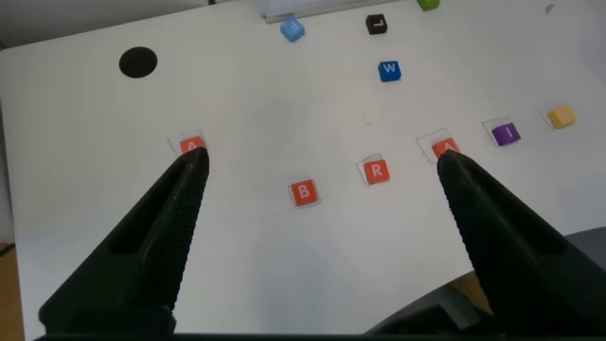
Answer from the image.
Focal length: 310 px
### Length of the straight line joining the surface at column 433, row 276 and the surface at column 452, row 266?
3.2 cm.

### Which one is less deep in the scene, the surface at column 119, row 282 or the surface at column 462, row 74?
The surface at column 119, row 282.

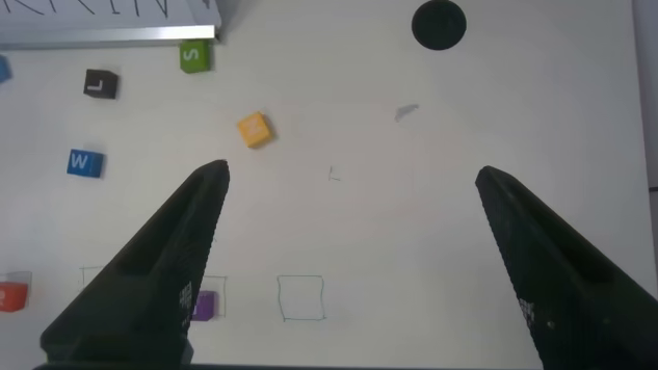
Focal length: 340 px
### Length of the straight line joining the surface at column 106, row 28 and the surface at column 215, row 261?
30.0 cm.

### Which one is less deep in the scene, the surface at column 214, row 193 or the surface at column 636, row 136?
The surface at column 214, row 193.

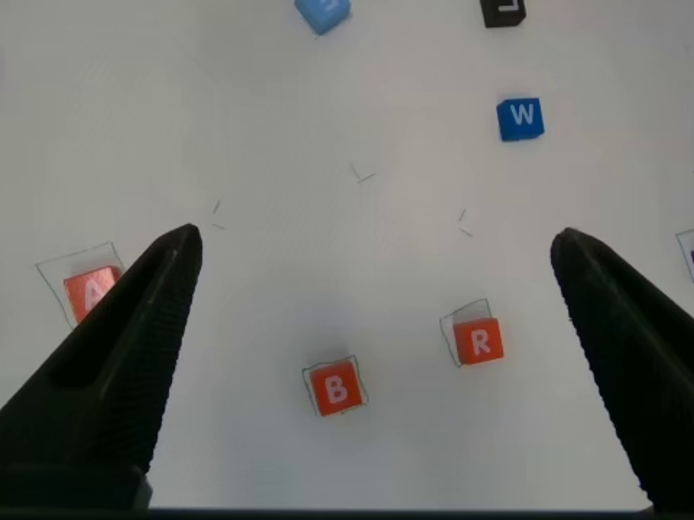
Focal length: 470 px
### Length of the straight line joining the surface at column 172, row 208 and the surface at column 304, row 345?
13.3 cm.

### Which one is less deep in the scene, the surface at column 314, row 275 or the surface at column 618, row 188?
The surface at column 314, row 275.

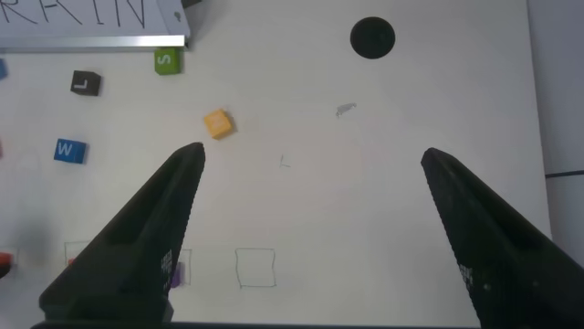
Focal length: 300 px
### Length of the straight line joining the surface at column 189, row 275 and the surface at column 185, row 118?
20.6 cm.

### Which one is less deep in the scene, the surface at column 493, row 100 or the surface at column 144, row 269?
The surface at column 144, row 269.

